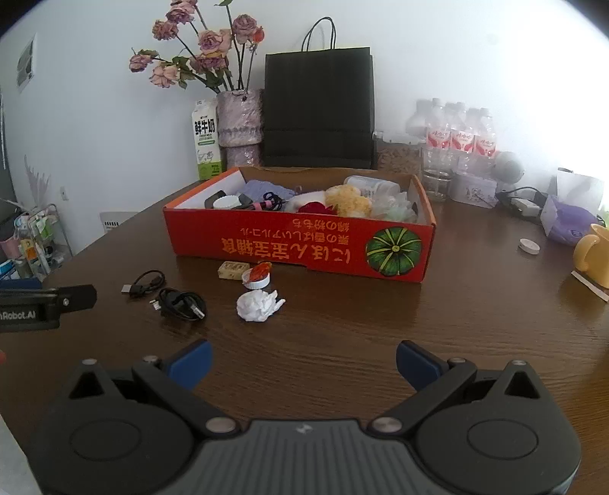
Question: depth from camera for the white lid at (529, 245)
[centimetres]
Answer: Approximately 35.7 cm

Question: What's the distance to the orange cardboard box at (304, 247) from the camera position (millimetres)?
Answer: Approximately 308 mm

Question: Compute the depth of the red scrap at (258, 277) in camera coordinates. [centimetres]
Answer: Approximately 29.5 cm

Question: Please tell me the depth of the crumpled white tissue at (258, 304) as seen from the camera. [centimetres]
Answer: Approximately 25.1 cm

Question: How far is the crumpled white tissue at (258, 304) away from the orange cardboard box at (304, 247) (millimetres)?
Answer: Approximately 90 mm

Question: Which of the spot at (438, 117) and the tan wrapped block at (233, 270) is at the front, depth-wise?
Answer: The tan wrapped block at (233, 270)

